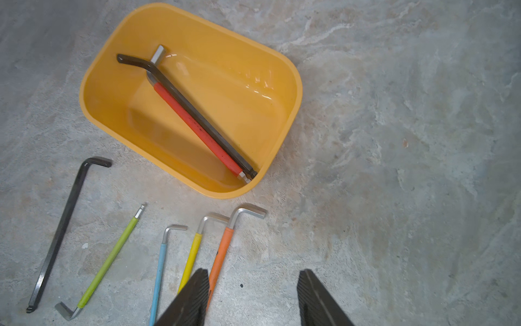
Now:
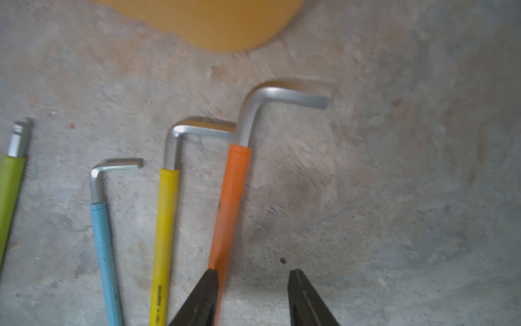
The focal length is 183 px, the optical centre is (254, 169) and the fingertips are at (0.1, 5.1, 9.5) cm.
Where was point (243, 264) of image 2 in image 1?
[222, 284]
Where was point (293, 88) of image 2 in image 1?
[251, 210]
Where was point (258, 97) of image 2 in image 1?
[238, 210]
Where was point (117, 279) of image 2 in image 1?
[161, 284]
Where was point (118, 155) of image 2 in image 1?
[178, 223]
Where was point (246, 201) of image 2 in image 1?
[228, 252]
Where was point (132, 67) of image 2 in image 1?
[192, 190]
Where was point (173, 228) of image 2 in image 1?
[194, 260]
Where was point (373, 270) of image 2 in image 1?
[284, 298]
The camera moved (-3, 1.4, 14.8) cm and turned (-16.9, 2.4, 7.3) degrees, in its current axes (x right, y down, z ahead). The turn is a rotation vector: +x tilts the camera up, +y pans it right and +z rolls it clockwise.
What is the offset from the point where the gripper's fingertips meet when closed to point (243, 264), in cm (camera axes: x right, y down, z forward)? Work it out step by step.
In image 1: (222, 284)
Lens distortion: small, but non-square pixels can throw off triangulation
Depth ≈ 11.0 cm
Right of the camera ≈ -0.6 cm
Down from the camera ≈ 5.3 cm
Offset = (right, down, depth) − fingertips = (-0.6, 5.3, 11.0) − (0.1, 5.1, 9.5) = (-0.7, 0.2, 1.5) cm
Between the fingers? maybe
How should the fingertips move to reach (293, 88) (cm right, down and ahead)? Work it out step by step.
In image 1: (251, 210)
Lens distortion: small, but non-square pixels can throw off triangulation
Depth ≈ 9.4 cm
Right of the camera ≈ 2.0 cm
Down from the camera ≈ -3.9 cm
Offset = (right, down, depth) − fingertips = (2.0, -3.9, 9.4) − (0.1, 5.1, 9.5) = (1.9, -9.0, -0.1) cm
Between the fingers? no
